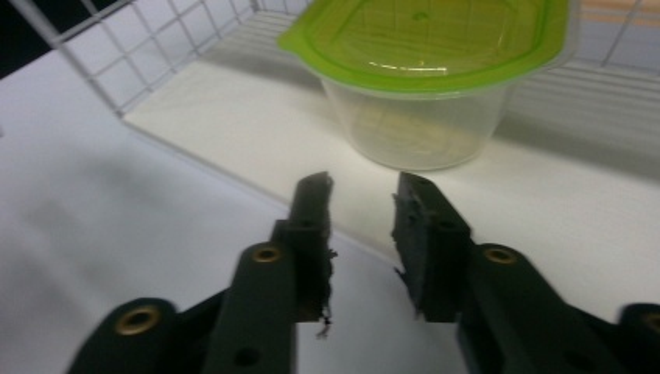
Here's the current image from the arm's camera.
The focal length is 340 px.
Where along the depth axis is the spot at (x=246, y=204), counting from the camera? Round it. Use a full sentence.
The distance from the camera to the spot at (x=246, y=204) is 7 inches.
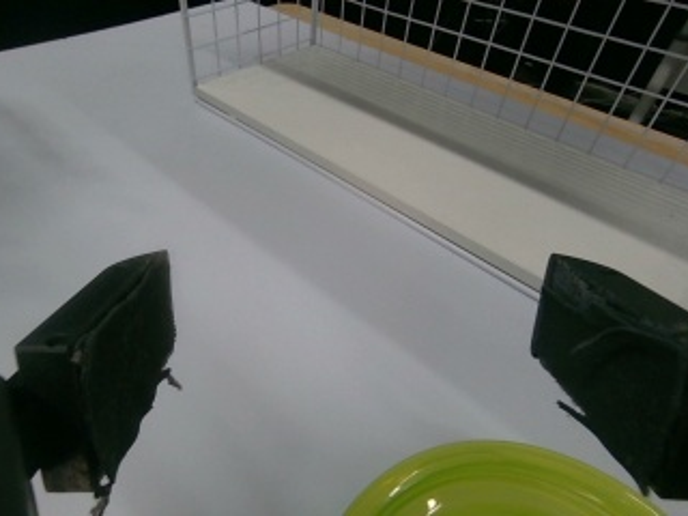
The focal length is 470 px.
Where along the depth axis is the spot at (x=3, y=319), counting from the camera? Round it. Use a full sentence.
The distance from the camera to the spot at (x=3, y=319) is 9 inches.
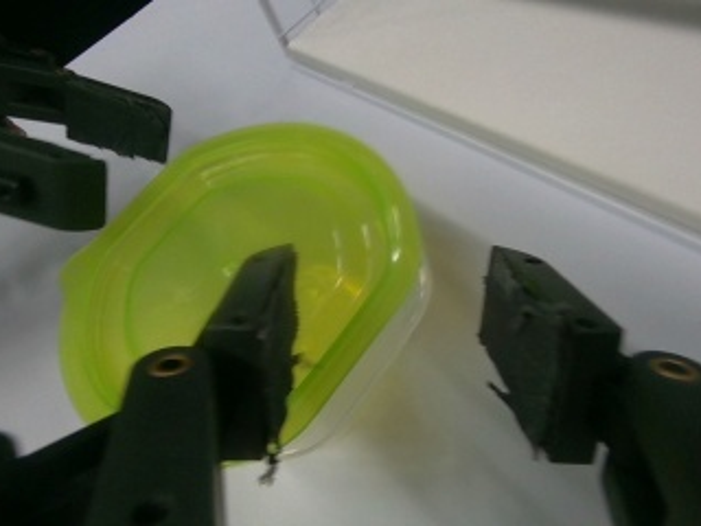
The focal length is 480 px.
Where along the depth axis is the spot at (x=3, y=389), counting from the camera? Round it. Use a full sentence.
The distance from the camera to the spot at (x=3, y=389) is 9 inches.
